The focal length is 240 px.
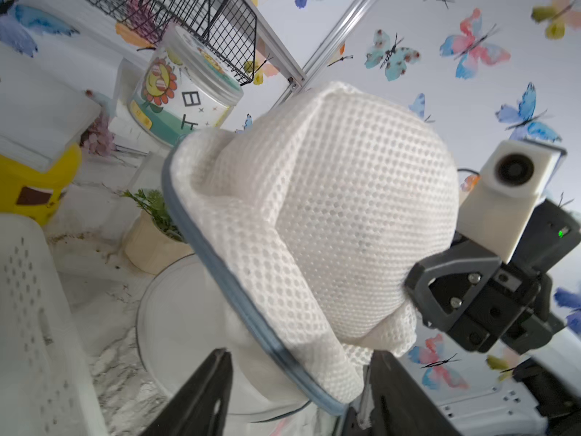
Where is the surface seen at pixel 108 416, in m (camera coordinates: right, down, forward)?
(-0.202, 0.206, 0.274)

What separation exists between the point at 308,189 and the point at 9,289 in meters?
0.366

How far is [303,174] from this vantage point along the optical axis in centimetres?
9.1

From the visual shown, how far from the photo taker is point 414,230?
0.106m

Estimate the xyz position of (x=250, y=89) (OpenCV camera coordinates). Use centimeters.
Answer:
(-11.0, -33.7, 69.8)

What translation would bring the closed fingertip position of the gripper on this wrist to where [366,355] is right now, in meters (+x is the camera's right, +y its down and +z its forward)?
(0.036, 0.015, 0.030)

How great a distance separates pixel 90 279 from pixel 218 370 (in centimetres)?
36.9

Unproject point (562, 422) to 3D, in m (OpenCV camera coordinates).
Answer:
(0.384, 0.269, 0.323)

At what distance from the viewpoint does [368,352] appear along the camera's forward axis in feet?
0.412

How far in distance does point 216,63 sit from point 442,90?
2.031 ft

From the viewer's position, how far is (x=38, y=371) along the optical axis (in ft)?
0.787

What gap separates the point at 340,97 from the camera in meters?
0.092

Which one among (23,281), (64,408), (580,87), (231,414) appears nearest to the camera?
(231,414)

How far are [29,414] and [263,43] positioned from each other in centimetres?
70.9

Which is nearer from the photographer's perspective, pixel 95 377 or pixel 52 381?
pixel 52 381

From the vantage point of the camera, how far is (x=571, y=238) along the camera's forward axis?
0.614 feet

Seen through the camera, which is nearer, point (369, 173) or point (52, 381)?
point (369, 173)

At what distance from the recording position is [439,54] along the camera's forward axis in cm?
62.9

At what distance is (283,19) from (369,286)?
0.683 m

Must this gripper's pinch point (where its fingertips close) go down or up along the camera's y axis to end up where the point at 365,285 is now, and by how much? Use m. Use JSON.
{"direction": "up", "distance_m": 0.023}

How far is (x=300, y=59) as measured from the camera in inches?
28.39

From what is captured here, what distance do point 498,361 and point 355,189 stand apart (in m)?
0.807

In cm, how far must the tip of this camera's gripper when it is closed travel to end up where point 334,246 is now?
4.4

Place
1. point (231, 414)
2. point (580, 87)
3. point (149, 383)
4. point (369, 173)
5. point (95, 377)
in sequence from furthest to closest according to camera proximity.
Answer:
point (580, 87) → point (149, 383) → point (95, 377) → point (231, 414) → point (369, 173)

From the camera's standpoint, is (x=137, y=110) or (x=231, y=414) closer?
(x=231, y=414)

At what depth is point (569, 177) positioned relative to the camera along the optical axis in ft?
1.728

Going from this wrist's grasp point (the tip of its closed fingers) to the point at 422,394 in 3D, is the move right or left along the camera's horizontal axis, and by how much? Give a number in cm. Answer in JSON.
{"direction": "right", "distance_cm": 3.4}
